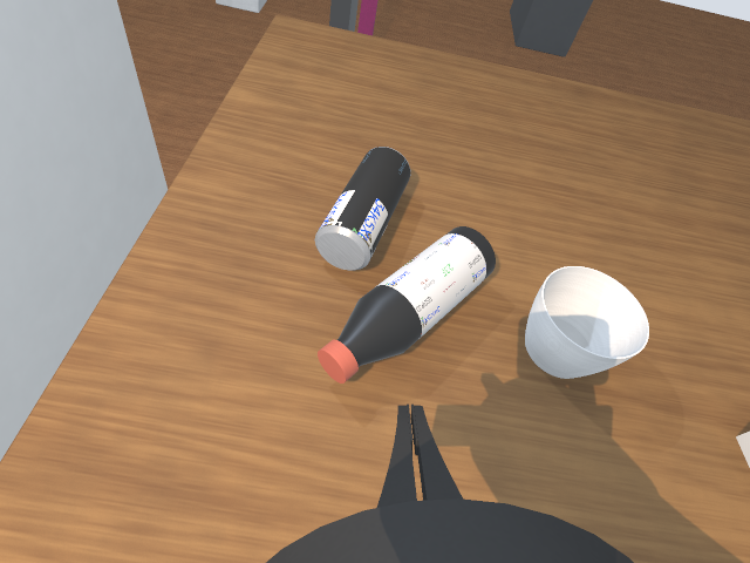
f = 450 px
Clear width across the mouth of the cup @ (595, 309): 8.4cm
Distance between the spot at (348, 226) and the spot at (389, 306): 8.6cm
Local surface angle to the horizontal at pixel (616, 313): 80°
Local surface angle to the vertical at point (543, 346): 12°
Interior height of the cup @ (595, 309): 5.9cm
